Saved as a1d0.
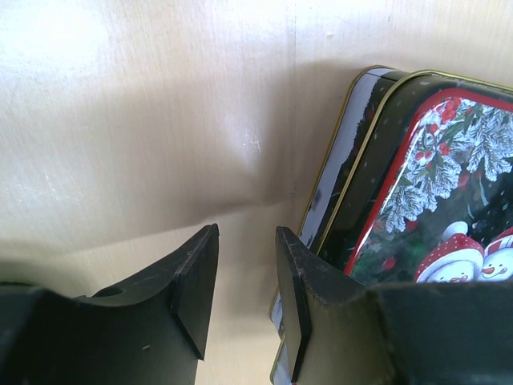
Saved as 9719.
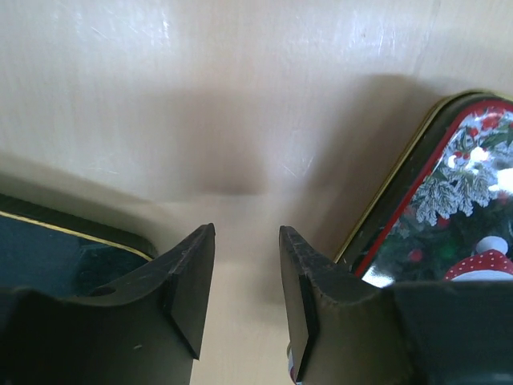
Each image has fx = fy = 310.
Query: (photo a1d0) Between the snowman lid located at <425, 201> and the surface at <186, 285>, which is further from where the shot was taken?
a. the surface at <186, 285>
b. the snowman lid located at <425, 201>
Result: b. the snowman lid located at <425, 201>
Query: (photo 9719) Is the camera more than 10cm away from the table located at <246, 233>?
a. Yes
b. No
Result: a. Yes
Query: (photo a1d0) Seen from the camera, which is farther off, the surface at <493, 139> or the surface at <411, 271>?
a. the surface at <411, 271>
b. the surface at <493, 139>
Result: a. the surface at <411, 271>
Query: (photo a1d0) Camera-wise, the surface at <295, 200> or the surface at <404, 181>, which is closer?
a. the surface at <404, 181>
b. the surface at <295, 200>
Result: a. the surface at <404, 181>
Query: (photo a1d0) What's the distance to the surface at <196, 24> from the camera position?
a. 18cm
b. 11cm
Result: b. 11cm
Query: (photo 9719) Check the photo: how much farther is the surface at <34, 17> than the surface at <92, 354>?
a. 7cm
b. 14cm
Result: a. 7cm
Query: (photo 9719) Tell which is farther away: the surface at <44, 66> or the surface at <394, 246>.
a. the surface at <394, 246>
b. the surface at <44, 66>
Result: a. the surface at <394, 246>
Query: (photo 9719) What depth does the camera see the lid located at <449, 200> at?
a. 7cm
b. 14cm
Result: b. 14cm
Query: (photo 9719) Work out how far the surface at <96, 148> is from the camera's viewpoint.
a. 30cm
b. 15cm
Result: b. 15cm
